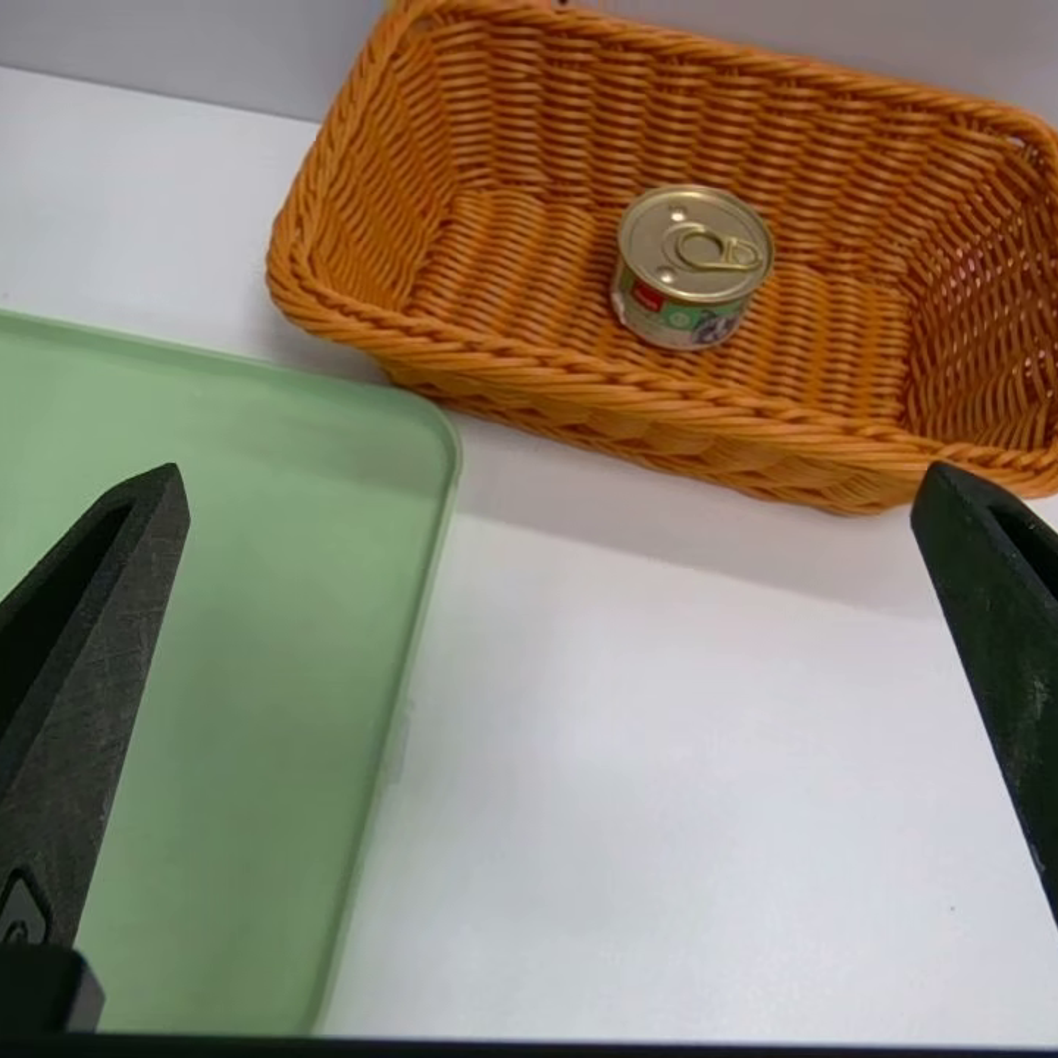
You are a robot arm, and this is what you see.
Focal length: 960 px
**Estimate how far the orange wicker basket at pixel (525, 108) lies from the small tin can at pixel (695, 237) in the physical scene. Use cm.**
10.4cm

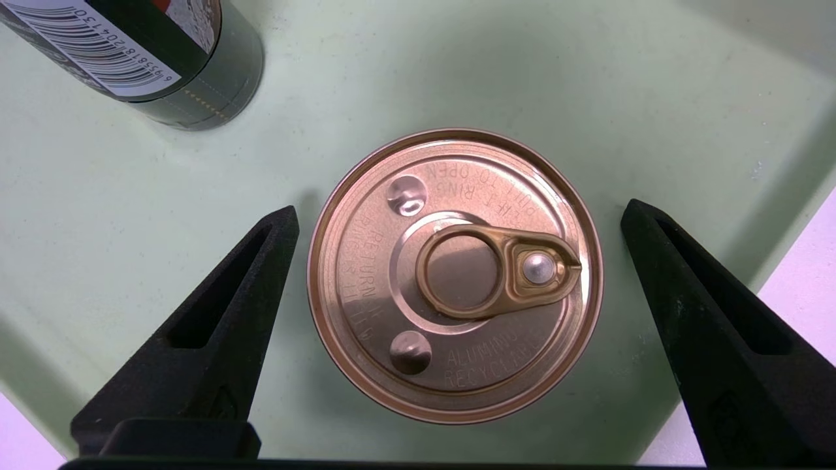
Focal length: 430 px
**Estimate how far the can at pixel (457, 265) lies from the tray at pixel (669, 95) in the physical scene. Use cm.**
9.3cm

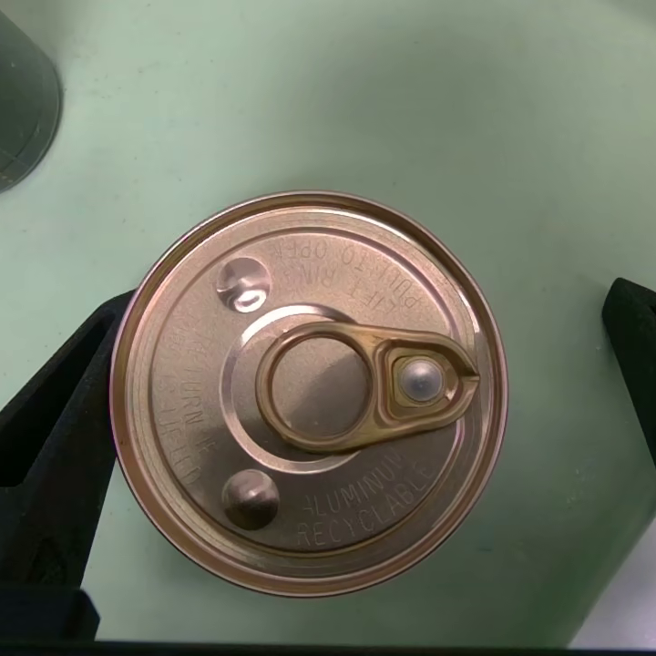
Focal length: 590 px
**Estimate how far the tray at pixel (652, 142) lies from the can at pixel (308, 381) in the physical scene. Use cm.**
8.9cm

